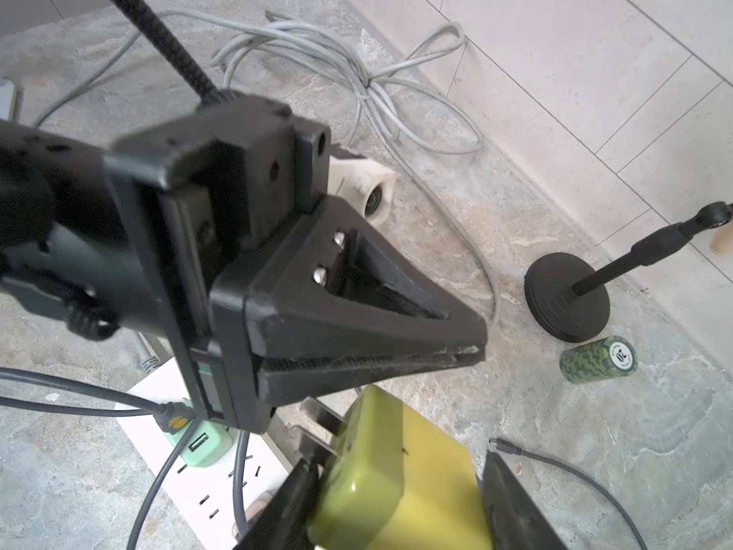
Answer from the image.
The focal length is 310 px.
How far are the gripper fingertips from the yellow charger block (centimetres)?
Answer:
Distance is 2.6 centimeters.
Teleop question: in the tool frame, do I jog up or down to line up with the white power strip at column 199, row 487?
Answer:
It's down.
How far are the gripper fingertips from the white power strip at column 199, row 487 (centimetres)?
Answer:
Distance is 23.9 centimeters.
